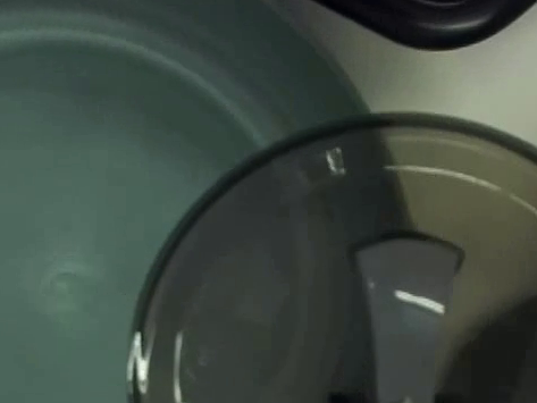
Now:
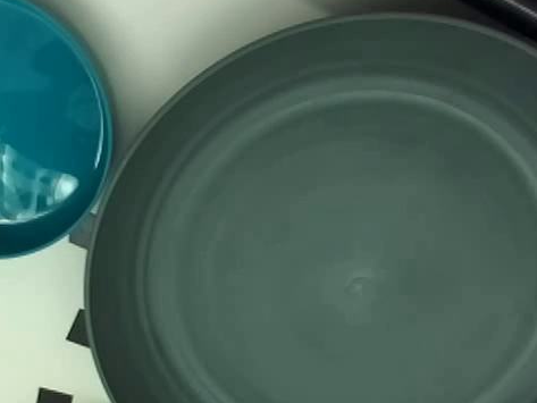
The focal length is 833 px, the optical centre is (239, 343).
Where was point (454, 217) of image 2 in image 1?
[175, 193]
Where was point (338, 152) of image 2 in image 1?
[16, 111]
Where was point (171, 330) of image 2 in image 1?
out of view
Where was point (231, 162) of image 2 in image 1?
out of view
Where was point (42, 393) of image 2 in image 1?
out of view
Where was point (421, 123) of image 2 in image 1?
[113, 71]
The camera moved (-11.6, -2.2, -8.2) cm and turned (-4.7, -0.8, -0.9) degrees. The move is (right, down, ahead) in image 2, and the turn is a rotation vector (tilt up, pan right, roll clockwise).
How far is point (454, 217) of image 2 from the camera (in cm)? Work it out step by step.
Same point in image 1: (175, 193)
Lens distortion: small
With the camera's turn undone = (175, 193) rotated by (4.7, 0.8, 0.9) degrees = (189, 120)
Shift in x = 189 - 454 = -265 px
Pixels from centre = 189 - 239 = -50 px
Depth = (focal length * move right - pixels from centre * move ahead) / shift = (833 * (-11.6) - (-50) * (-8.2)) / (-265) = (-9662.8 - 410) / (-265) = -10072.8 / (-265) = 38.0 cm
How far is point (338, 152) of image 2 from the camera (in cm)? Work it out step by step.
Same point in image 1: (16, 111)
Lens distortion: small
With the camera's turn undone = (16, 111) rotated by (4.7, 0.8, 0.9) degrees = (27, 33)
Shift in x = 27 - 338 = -311 px
Pixels from centre = 27 - 239 = -212 px
Depth = (focal length * move right - pixels from centre * move ahead) / shift = (833 * (-11.6) - (-212) * (-8.2)) / (-311) = (-9662.8 - 1738.4) / (-311) = -11401.2 / (-311) = 36.7 cm
